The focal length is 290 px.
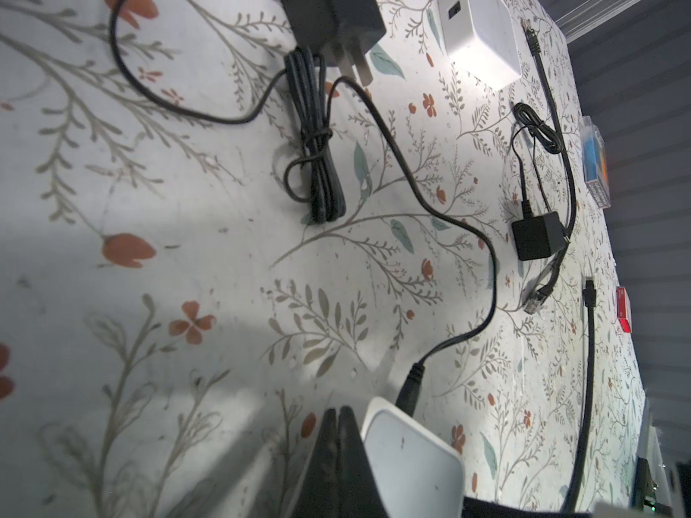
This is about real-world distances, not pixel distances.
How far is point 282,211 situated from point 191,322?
50mm

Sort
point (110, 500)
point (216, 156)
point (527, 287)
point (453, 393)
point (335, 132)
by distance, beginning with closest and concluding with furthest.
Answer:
1. point (110, 500)
2. point (216, 156)
3. point (335, 132)
4. point (453, 393)
5. point (527, 287)

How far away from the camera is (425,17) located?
21.8 cm

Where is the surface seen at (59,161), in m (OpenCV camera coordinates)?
(-0.074, -0.024, 0.073)

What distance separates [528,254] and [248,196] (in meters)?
0.256

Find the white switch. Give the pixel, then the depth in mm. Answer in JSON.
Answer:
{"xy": [414, 466], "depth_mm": 110}

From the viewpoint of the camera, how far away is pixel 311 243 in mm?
122

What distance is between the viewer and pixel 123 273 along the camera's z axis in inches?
3.10

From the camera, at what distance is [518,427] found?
22.2 centimetres

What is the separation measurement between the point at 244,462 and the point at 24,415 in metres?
0.057

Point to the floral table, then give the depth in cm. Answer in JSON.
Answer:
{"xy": [191, 225], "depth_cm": 9.2}

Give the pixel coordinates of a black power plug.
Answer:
[412,390]

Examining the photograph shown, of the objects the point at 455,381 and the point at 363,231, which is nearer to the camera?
the point at 363,231

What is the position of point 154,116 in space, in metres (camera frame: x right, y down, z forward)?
(-0.060, -0.042, 0.089)

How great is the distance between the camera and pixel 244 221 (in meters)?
0.104

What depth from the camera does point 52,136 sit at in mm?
73

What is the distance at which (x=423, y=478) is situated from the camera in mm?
112

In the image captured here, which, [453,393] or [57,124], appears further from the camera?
[453,393]

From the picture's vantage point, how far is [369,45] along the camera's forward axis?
13.9 centimetres

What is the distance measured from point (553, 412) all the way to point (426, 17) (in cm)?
33.4
